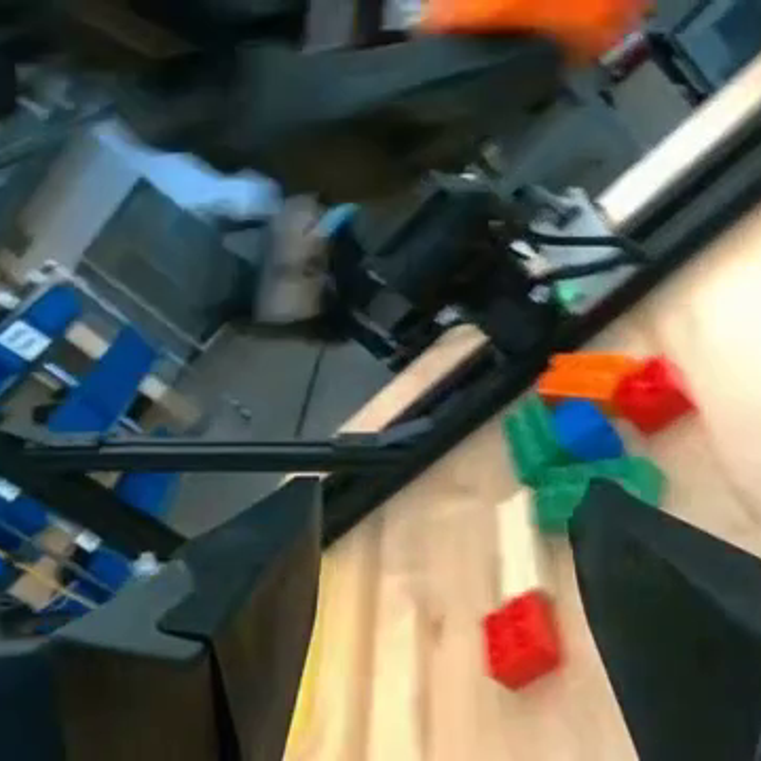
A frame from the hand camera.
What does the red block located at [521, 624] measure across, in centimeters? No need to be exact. 3 cm.
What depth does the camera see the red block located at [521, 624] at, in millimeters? 319 mm.
